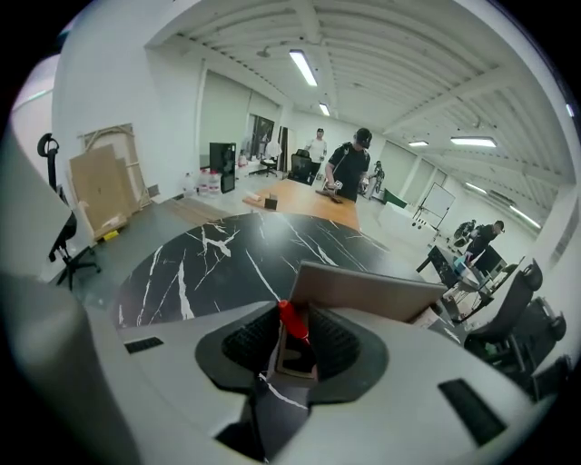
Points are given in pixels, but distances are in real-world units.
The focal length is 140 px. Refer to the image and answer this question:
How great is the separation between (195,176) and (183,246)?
118.67 inches

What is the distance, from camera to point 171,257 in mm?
245

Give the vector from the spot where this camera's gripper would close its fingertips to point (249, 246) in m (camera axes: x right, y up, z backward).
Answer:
(-0.107, 0.022, -0.227)

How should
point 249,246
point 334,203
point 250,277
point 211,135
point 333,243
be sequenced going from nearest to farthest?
point 250,277 < point 249,246 < point 333,243 < point 334,203 < point 211,135

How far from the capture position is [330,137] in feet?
14.880

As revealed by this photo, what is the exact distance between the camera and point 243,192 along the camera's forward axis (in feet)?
10.094

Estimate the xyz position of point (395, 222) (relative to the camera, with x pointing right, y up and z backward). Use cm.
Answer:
(274.8, 33.6, -326.3)

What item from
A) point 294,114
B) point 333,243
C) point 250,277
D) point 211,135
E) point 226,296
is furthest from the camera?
point 294,114

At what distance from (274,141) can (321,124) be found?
1.911m

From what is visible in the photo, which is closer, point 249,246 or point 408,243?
point 249,246

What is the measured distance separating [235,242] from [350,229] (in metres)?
0.414

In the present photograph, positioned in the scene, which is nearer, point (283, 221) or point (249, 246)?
point (249, 246)

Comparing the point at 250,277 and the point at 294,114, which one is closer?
the point at 250,277

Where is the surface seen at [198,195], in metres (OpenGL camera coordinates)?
(-2.025, 0.812, -2.489)

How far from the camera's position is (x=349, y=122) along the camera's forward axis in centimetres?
408.4

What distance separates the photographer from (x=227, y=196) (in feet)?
9.044

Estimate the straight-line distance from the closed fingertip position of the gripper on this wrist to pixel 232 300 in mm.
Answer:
163

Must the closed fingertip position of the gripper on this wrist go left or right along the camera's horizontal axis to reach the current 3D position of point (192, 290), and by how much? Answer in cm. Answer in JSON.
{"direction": "left", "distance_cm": 18.0}

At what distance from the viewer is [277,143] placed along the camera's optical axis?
432.7 cm

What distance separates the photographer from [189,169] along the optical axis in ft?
7.380

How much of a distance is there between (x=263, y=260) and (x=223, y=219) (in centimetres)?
20.8

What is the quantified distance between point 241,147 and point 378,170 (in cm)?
532.6

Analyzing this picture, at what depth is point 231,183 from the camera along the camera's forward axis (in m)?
2.964

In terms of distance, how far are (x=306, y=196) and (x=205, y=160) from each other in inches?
105.60

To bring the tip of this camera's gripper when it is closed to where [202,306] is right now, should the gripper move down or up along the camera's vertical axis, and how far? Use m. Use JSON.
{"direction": "down", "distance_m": 0.069}

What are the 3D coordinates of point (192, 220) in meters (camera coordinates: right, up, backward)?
(-1.430, 0.196, -1.650)

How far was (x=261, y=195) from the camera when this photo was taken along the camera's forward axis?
48.86 inches
